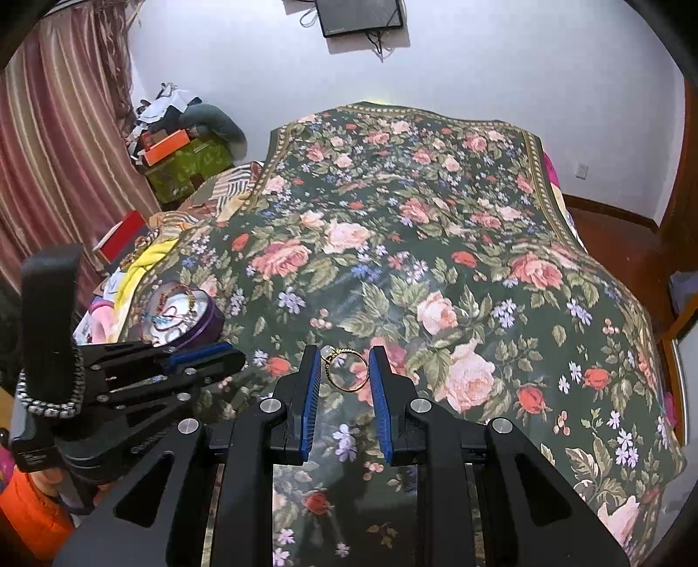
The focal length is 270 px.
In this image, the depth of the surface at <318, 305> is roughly 9.3 inches.
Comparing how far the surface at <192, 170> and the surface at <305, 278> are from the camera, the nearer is the surface at <305, 278>.
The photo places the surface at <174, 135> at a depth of 43.9 inches.
